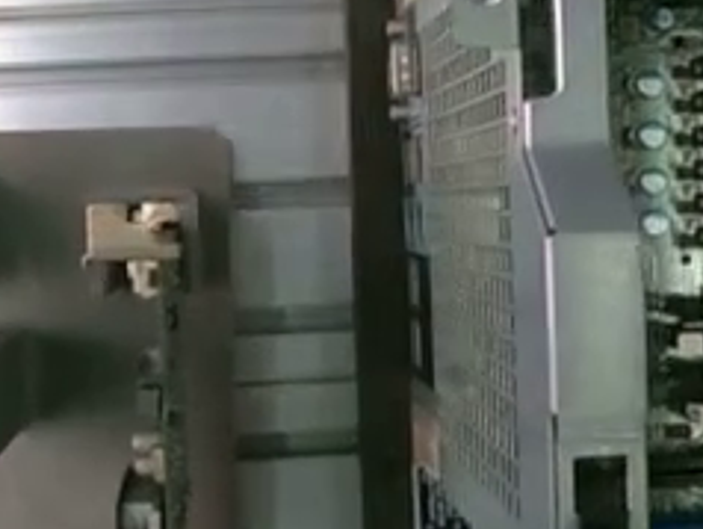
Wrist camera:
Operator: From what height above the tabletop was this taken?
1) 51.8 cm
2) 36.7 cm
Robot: 2
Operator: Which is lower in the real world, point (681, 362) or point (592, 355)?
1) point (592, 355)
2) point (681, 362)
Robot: 2
